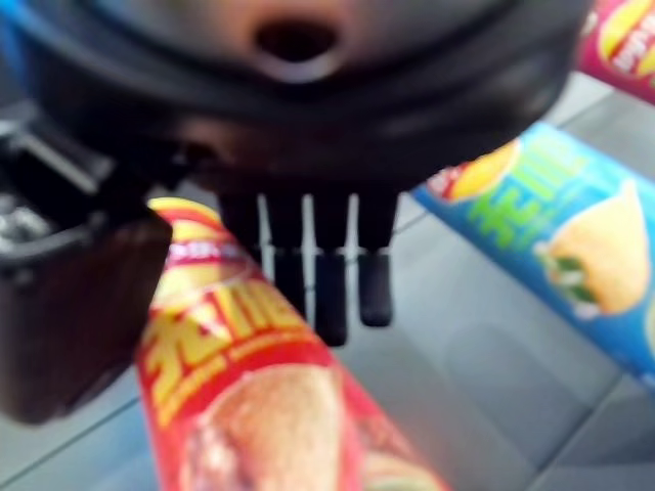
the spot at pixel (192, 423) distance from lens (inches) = 2.5
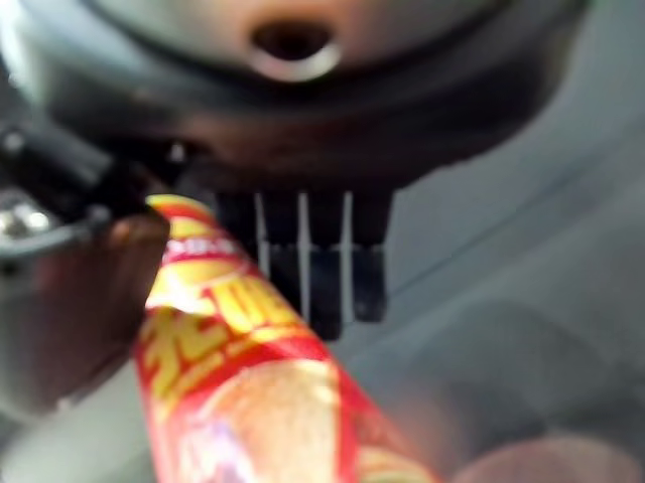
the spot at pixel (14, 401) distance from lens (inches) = 2.5
